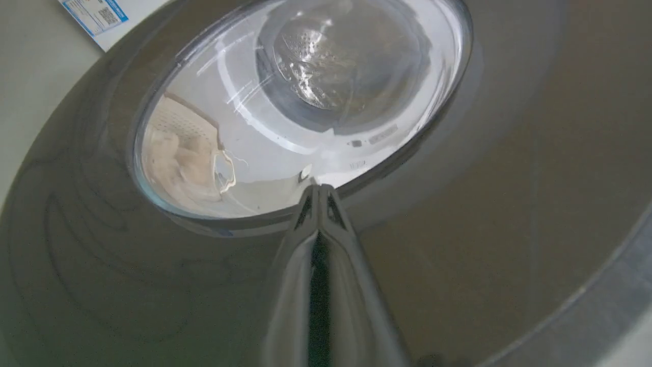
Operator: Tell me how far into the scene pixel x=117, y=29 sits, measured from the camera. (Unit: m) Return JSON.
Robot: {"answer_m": 0.49}
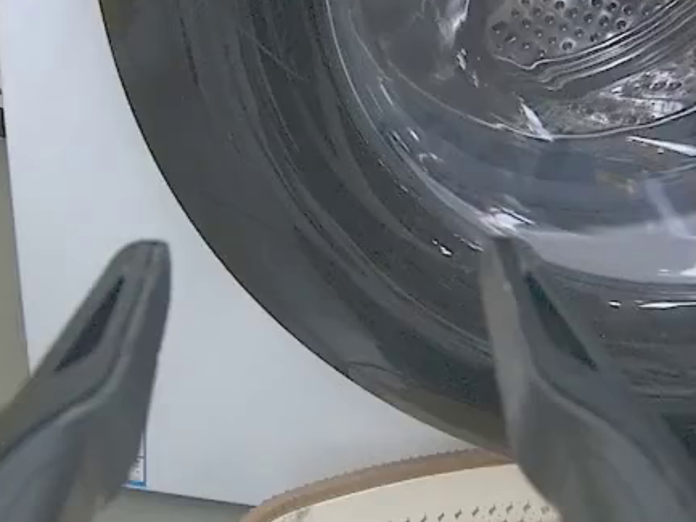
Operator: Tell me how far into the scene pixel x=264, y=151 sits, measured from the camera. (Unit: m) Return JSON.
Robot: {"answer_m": 0.40}
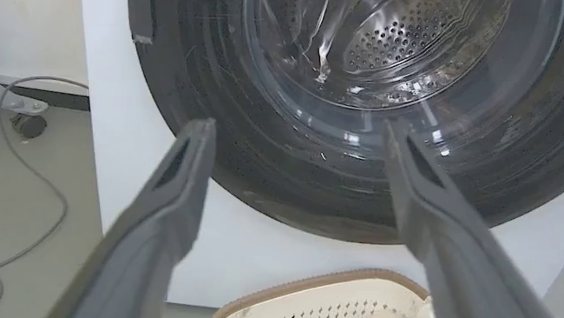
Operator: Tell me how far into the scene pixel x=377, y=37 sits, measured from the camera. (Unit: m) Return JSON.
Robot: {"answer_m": 0.46}
